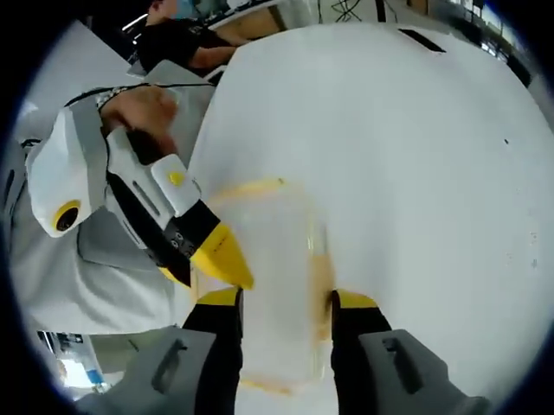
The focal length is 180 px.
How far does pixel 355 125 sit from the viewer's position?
0.209 m

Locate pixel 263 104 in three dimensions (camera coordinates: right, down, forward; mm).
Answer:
(-34, -181, 274)

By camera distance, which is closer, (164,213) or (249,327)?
(164,213)

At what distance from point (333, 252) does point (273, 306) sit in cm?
9.1

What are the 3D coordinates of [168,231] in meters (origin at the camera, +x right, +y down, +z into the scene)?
(-0.063, 0.012, 0.086)

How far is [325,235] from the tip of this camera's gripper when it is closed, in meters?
0.075

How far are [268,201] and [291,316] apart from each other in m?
0.137

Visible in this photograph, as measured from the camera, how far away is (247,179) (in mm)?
240

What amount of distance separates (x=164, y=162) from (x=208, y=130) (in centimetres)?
27.5

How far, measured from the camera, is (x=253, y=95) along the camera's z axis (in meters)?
0.292

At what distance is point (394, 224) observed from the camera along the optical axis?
16.7cm

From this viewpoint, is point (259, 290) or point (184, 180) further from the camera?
point (259, 290)

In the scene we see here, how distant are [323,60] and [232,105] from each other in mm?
205

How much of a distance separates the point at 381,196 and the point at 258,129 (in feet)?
0.651

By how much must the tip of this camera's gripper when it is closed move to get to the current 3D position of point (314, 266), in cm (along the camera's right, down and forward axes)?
(2.1, 0.4, 5.6)

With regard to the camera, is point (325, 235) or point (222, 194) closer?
point (325, 235)

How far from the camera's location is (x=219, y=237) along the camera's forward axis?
9.7 cm

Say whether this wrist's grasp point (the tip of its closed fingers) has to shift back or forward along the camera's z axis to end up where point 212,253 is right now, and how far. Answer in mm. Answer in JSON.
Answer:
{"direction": "back", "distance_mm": 35}

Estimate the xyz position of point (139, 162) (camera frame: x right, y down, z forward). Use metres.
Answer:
(-0.073, -0.024, 0.070)

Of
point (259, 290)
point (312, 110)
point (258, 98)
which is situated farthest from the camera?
point (258, 98)

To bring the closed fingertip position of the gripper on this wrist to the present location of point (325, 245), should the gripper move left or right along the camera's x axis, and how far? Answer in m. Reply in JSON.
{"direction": "right", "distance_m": 0.032}

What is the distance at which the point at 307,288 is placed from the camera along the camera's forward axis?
18.0 centimetres

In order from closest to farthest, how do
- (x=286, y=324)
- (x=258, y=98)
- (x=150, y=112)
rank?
(x=150, y=112) → (x=286, y=324) → (x=258, y=98)

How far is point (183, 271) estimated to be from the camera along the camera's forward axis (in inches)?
5.45

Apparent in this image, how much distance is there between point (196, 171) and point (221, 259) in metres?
0.238

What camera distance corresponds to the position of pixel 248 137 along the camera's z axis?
26.1 cm

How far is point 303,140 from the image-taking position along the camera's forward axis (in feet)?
0.746
